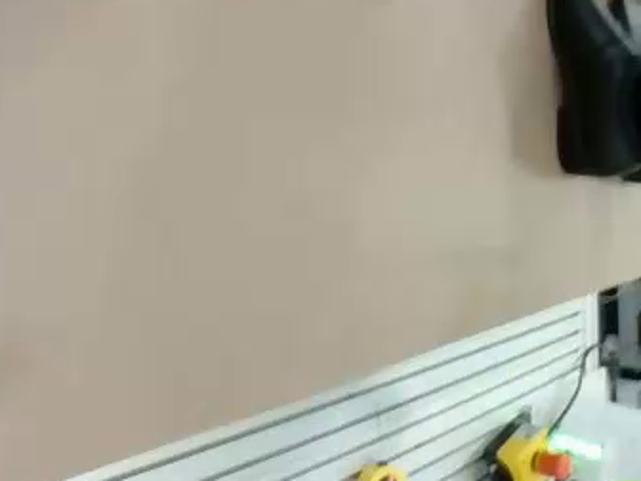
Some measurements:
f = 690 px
farther from viewpoint the spot at pixel x=311, y=319 vs the spot at pixel x=39, y=90 = spot at pixel x=311, y=319
dist the spot at pixel x=441, y=104 to the spot at pixel x=39, y=90 (centimeters) = 34.7
proximity winner the spot at pixel x=441, y=104 vs the spot at pixel x=601, y=250 = spot at pixel x=441, y=104
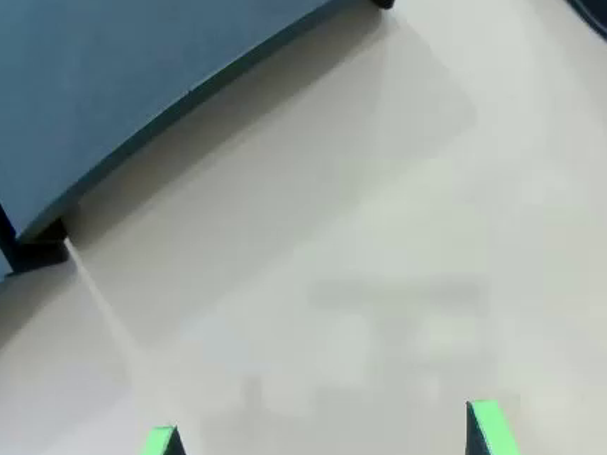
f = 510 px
farther from viewpoint the spot at pixel x=20, y=111 vs the spot at pixel x=509, y=54 = spot at pixel x=509, y=54
dist the spot at pixel x=586, y=240 to the spot at pixel x=509, y=54 (centimeters) = 10.7
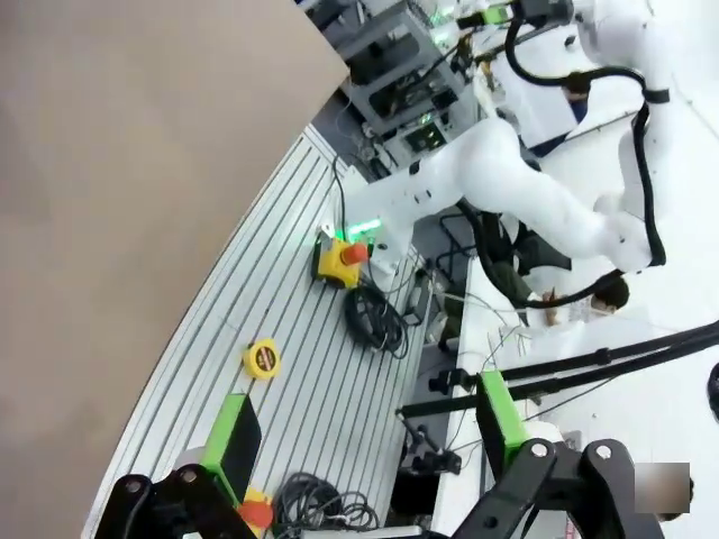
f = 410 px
farther from viewpoint the spot at pixel x=34, y=464 vs the spot at pixel x=93, y=47 = spot at pixel x=93, y=47
dist the spot at pixel x=93, y=47 to the spot at pixel x=529, y=102 (centimeters) = 255.0
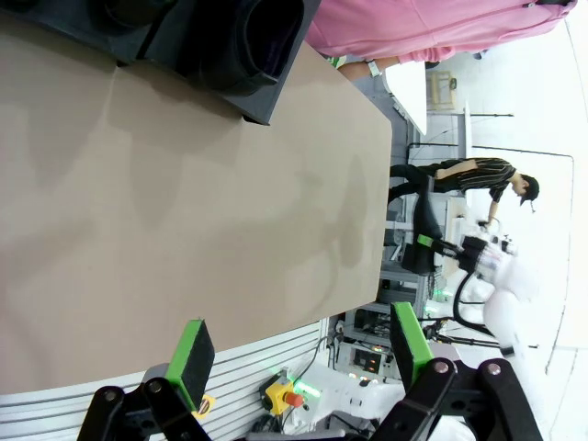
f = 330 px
farther from viewpoint the spot at pixel x=238, y=306 vs the spot at pixel x=392, y=258 = spot at pixel x=392, y=258
dist the spot at pixel x=566, y=370 to the spot at pixel x=238, y=306 (centimeters) = 440.8
